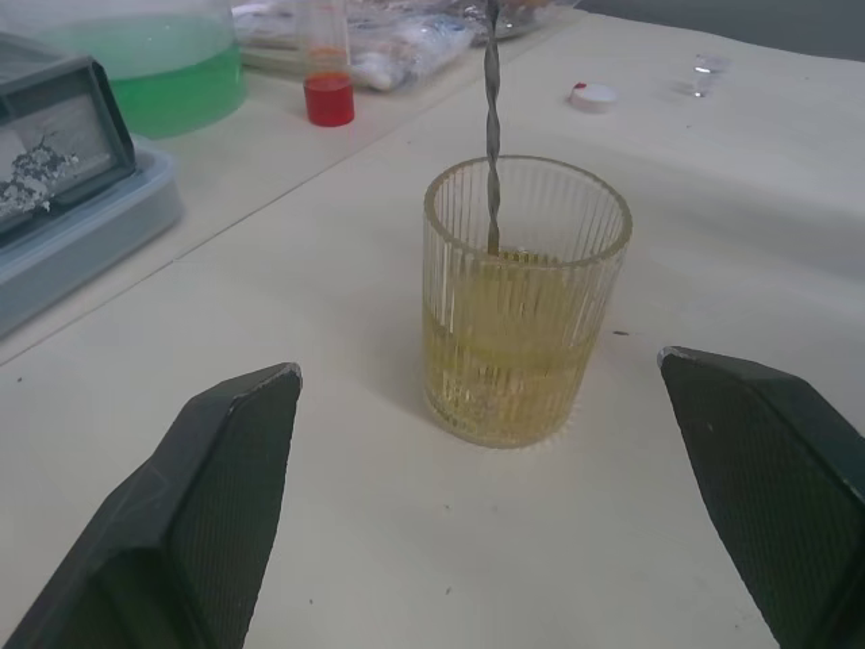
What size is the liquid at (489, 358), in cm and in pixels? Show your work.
Real size ~ 6.2 cm
Edges: (425, 358), (588, 358)
Size in pixels = 588 - 425 = 163 px
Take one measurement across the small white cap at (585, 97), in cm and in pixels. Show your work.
Real size ~ 3.8 cm
Edges: (569, 96), (615, 100)
Size in pixels = sqrt((615 - 569)**2 + (100 - 96)**2) = 46 px
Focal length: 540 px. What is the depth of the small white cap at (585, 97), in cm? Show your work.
Depth = focal length * real size / size in pixels = 540 * 3.8 / 46 = 44.6 cm
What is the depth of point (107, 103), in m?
0.278
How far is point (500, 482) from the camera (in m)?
0.201
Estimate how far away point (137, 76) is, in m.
0.364
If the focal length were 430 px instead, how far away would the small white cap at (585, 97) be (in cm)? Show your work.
Depth = focal length * real size / size in pixels = 430 * 3.8 / 46 = 35.5 cm
